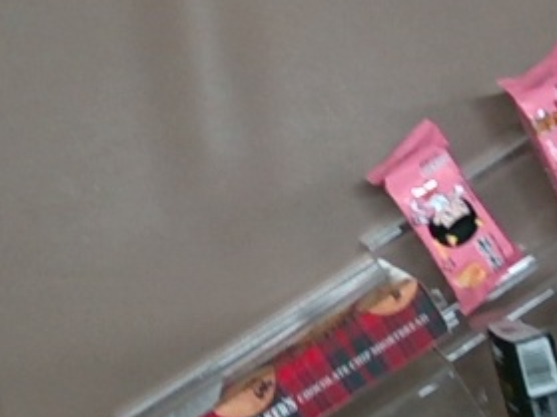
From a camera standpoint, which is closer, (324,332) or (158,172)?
(324,332)

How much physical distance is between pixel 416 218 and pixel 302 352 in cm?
12.0

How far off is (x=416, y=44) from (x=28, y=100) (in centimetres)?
28.9

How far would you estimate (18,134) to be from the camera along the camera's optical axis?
1.895 ft

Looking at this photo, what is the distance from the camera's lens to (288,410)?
0.463 m

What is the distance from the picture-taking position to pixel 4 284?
0.575 metres

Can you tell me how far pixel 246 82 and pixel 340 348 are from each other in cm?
21.9

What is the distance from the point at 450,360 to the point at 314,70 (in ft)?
0.778

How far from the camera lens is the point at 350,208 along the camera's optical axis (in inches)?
22.62

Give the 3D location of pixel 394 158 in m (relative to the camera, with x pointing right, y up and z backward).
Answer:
(0.079, 0.034, -0.527)

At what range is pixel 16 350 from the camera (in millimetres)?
574

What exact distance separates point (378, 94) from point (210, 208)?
0.151 metres

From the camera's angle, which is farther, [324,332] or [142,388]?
[142,388]

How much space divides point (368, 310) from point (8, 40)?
332 millimetres

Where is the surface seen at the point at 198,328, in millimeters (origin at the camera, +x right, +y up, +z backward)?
(-59, -90, -573)

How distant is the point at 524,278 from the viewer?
56.5 centimetres

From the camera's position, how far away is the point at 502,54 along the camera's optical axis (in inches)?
22.72

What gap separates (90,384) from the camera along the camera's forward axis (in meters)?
0.573

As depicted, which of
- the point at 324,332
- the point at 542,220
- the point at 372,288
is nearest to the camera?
the point at 324,332

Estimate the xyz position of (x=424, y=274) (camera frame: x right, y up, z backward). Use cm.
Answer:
(10.8, -4.9, -56.5)

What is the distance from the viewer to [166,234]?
57.5 cm

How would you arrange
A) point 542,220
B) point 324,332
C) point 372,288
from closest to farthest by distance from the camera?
point 324,332, point 372,288, point 542,220

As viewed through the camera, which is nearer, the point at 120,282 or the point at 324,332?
the point at 324,332
